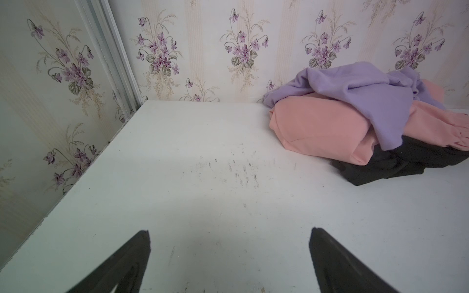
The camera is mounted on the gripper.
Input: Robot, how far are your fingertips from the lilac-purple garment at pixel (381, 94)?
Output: 33.4 centimetres
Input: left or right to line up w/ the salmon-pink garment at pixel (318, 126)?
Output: right
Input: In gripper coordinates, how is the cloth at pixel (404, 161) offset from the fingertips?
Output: 30.3 centimetres right, 6.4 centimetres down, 17.7 centimetres forward
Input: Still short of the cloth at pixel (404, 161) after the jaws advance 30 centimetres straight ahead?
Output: nope
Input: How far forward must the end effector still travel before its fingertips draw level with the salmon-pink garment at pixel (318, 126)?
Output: 19.2 centimetres
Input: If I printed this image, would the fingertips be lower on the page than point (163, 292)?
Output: nope
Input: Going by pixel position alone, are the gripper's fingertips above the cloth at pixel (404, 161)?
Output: nope
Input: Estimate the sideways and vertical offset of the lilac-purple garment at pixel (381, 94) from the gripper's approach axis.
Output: 25.4 centimetres right, 3.5 centimetres up
